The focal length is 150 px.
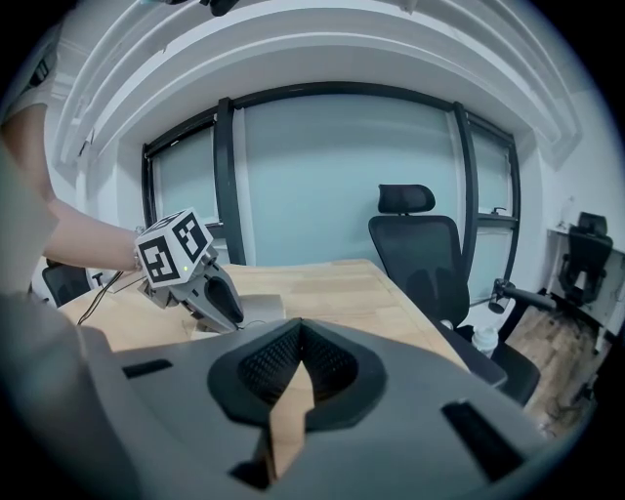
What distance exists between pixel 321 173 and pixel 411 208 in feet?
1.748

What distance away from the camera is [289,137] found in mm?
753

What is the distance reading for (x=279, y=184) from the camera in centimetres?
83.3

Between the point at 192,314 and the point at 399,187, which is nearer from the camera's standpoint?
the point at 192,314

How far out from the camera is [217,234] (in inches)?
34.12

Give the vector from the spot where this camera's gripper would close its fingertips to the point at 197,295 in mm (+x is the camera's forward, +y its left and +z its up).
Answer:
(74, 154, -14)

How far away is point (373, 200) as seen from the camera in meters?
0.814

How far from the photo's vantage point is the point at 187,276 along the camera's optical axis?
143mm

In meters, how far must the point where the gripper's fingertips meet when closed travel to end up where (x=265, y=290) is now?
0.313

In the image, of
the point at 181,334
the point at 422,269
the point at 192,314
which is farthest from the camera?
the point at 422,269

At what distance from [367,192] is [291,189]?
45.2cm

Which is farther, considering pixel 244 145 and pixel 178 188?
pixel 178 188

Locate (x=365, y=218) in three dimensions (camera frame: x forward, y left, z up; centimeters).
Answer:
(84.5, -34.6, 18.9)

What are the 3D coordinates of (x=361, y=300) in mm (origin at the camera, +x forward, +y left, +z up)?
(314, -121, -115)

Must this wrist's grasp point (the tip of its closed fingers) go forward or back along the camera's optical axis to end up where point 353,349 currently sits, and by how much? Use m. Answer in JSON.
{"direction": "back", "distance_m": 0.045}

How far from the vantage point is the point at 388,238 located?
593 millimetres

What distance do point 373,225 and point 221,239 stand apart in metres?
0.904

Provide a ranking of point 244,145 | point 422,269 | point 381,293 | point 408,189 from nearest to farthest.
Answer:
point 381,293 < point 422,269 < point 408,189 < point 244,145

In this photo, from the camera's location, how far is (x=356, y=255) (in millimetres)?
909

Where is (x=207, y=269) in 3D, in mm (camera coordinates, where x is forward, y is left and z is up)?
(221, 171, -33)

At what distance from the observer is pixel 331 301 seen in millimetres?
325

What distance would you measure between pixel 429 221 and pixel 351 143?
0.611 metres

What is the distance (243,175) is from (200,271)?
2.752 ft

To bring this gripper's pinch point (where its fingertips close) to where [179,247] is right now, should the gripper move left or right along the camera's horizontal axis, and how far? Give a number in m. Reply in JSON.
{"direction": "left", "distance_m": 0.147}

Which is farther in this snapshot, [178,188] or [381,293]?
[178,188]

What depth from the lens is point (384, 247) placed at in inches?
22.88

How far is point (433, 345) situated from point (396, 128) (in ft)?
3.603
